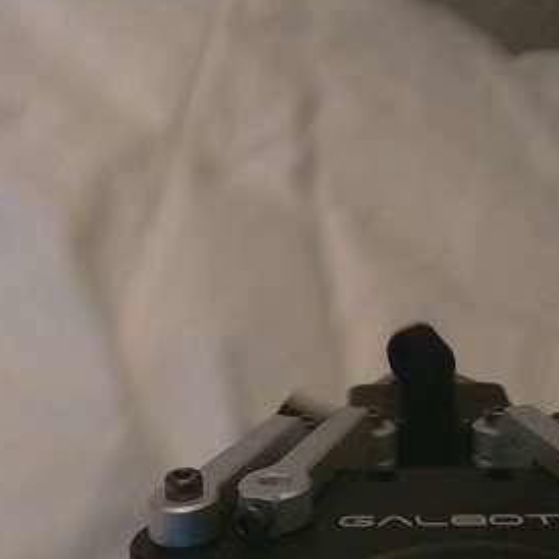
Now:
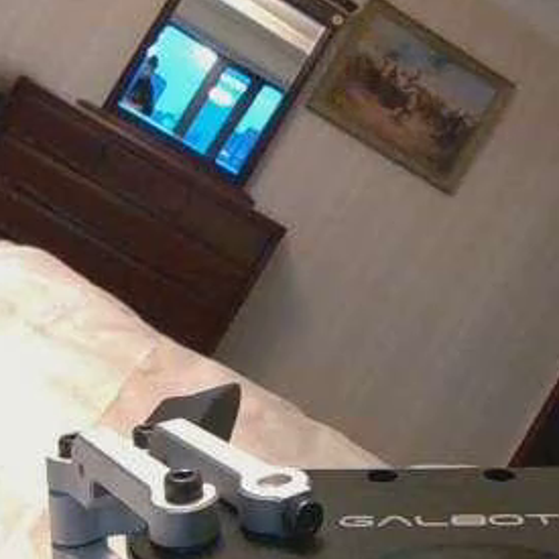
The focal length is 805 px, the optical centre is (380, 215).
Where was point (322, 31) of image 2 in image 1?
out of view
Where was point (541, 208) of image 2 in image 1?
out of view
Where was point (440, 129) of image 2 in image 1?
out of view
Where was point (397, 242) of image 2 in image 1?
out of view
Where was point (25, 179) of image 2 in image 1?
out of view
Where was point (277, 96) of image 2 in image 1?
out of view
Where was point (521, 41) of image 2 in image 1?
out of view
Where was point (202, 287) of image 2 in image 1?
out of view
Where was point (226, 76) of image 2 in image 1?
out of view
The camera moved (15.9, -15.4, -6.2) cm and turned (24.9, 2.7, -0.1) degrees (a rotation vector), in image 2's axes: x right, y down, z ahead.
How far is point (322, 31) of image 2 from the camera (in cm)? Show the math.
Match in image 1: out of view, so can't triangulate
Depth ≈ 362.6 cm
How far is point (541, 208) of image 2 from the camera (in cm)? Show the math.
Match in image 1: out of view, so can't triangulate
Depth ≈ 389.7 cm
